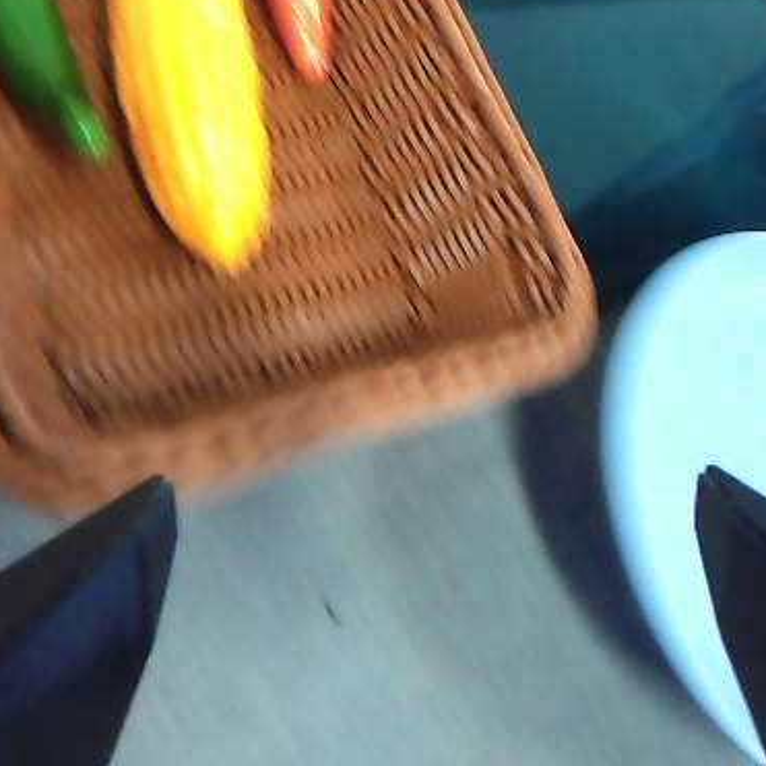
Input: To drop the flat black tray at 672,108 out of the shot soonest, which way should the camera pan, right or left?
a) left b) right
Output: a)
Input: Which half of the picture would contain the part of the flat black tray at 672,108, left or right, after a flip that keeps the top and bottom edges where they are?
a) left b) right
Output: a)
